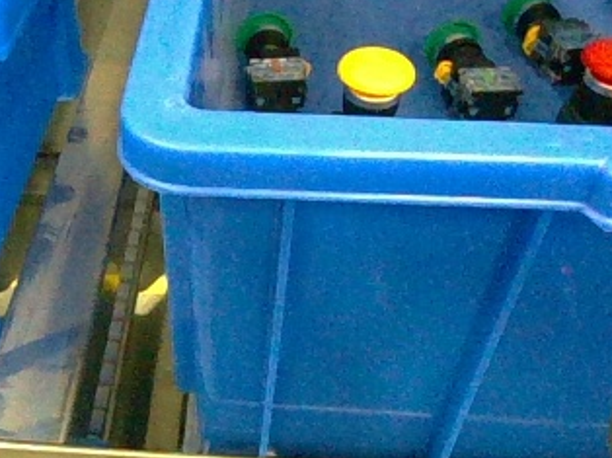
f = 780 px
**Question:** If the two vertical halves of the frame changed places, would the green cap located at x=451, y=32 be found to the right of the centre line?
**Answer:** no

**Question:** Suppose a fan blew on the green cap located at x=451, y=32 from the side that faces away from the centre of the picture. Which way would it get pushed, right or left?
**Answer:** left

